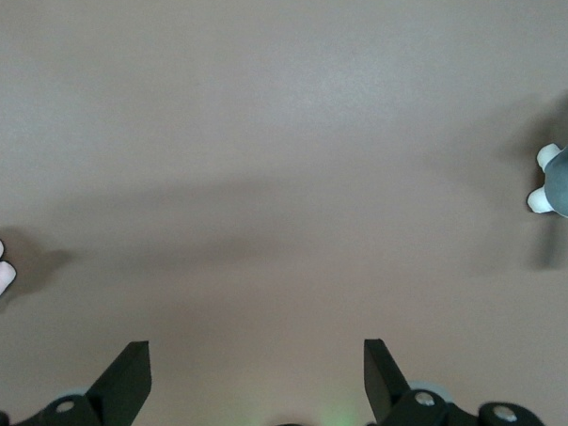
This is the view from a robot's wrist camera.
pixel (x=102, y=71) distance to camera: 561 millimeters
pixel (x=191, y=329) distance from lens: 657 millimeters
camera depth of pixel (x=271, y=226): 616 millimeters
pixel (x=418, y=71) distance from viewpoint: 563 millimeters
